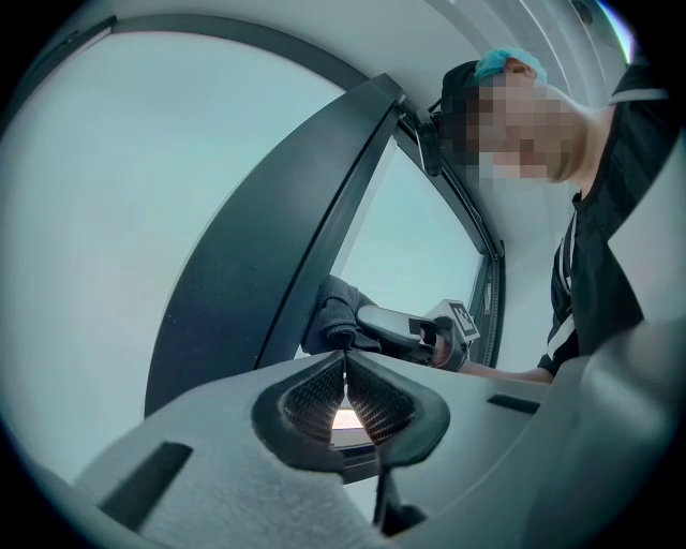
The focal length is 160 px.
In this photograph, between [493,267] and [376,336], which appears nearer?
[376,336]

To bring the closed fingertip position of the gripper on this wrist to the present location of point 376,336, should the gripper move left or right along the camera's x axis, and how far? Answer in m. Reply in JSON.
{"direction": "right", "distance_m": 0.028}

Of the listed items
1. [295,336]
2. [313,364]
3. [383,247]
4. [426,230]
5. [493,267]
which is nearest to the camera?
[313,364]

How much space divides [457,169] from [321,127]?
485 millimetres

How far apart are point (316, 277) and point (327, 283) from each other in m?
0.015

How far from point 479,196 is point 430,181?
0.197m

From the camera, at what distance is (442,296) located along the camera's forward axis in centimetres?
56.0

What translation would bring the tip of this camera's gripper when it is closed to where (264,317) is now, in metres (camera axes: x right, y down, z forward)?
(-0.069, -0.019, 0.006)

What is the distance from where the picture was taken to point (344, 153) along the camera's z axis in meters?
0.165

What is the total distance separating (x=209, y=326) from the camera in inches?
3.72

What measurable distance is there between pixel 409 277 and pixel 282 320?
41.8 centimetres

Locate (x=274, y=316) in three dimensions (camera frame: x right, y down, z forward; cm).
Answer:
(-5.6, 3.6, 12.5)

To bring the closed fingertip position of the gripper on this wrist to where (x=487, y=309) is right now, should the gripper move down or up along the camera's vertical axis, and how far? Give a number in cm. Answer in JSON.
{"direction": "down", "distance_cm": 11.8}

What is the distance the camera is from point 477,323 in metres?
0.621

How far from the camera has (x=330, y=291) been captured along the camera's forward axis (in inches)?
6.69

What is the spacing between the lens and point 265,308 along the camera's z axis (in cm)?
11.7

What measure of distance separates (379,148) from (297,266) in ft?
0.842

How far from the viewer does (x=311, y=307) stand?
16.1 cm

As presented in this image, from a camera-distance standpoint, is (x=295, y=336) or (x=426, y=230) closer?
(x=295, y=336)

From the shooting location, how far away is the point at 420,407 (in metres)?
0.048

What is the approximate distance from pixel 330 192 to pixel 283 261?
84 mm

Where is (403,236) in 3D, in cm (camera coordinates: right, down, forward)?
(17.6, -10.9, 45.1)

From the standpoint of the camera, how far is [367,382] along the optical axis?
0.266 ft

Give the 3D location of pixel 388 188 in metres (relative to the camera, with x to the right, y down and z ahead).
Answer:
(0.128, -0.243, 0.420)

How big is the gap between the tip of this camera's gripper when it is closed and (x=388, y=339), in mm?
72

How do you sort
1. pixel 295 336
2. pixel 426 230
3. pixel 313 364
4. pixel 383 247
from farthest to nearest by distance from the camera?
1. pixel 426 230
2. pixel 383 247
3. pixel 295 336
4. pixel 313 364
